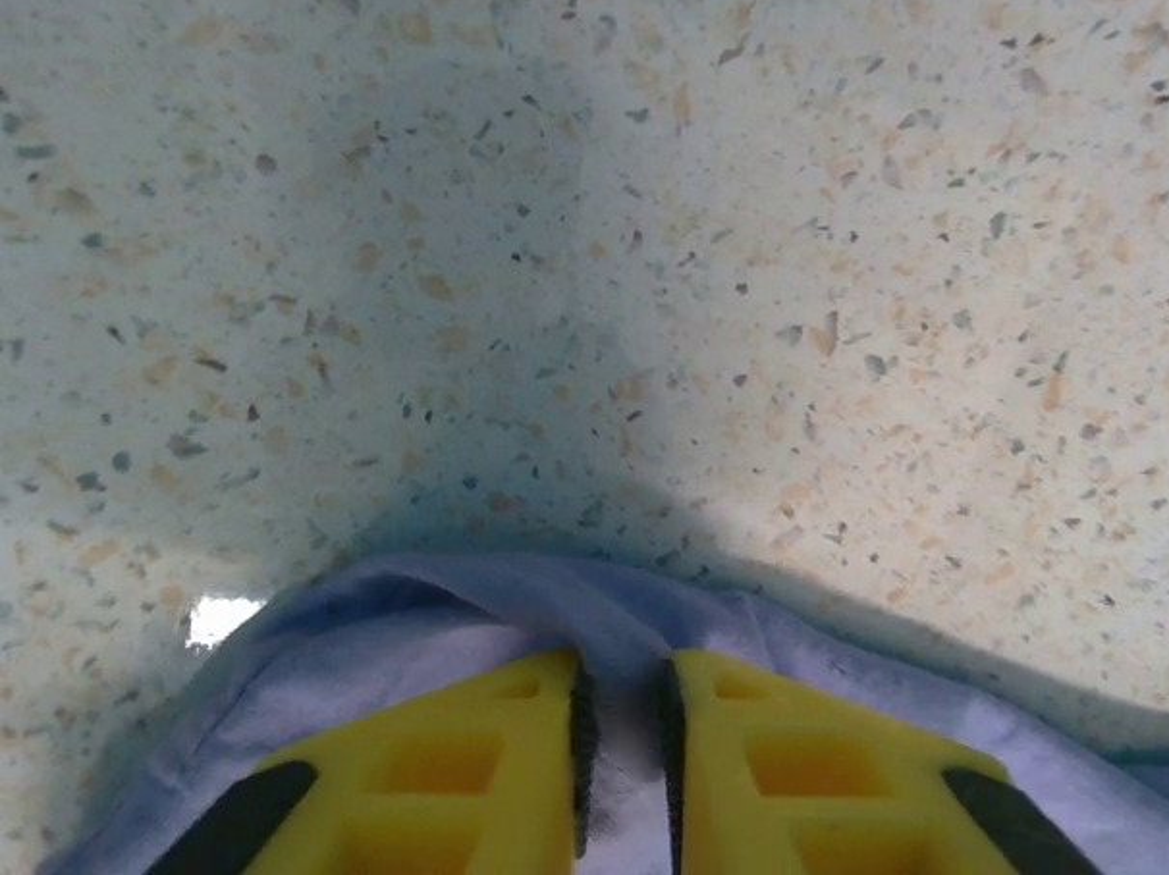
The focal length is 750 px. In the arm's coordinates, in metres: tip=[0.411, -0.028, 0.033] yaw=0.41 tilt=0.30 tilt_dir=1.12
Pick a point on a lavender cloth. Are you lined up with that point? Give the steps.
Lavender cloth: at (396, 629)
Going straight down, the gripper lands at: (627, 687)
Offset right in the picture ≈ -0.028 m
Offset up in the picture ≈ 0.007 m
Picture right, in the arm's axes = (cos(yaw), sin(yaw)) = (cos(0.41), sin(0.41)) = (0.917, 0.399)
Picture up, in the arm's axes = (-sin(yaw), cos(yaw)) = (-0.399, 0.917)
Move = offset right × picture right + offset up × picture up = -0.028 × (0.917, 0.399) + 0.007 × (-0.399, 0.917) = (-0.028, -0.005) m
Goal = tip + move = (0.411, -0.028) + (-0.028, -0.005) = (0.383, -0.033) m
Length of the move = √((-0.028)² + (-0.005)²) = 0.028 m
Lined up (within 0.02 m)? 0.028 ≥ 0.02, so no
